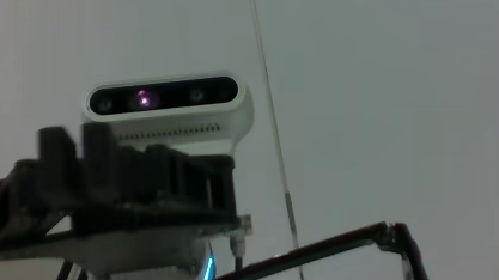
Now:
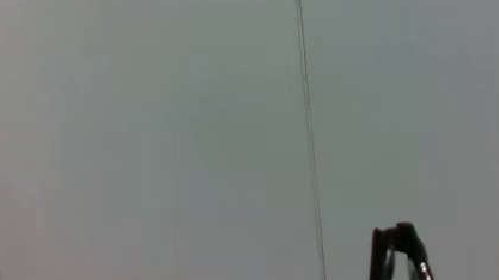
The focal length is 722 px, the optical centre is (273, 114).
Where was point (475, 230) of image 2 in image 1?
[404, 36]
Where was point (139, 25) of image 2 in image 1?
out of view
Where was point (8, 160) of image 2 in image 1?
out of view
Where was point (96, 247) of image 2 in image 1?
[50, 83]
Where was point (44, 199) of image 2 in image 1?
out of view
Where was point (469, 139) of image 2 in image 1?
out of view
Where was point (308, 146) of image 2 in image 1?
out of view
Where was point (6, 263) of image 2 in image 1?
out of view
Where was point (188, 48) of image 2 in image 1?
out of view
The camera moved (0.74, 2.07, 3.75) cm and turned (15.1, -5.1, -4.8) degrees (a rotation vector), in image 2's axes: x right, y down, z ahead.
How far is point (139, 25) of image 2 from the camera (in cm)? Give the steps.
Match in image 1: out of view, so can't triangulate
Depth by eye ≈ 82.5 cm
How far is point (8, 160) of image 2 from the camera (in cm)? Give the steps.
Match in image 1: out of view, so can't triangulate
Depth by eye ≈ 79.3 cm
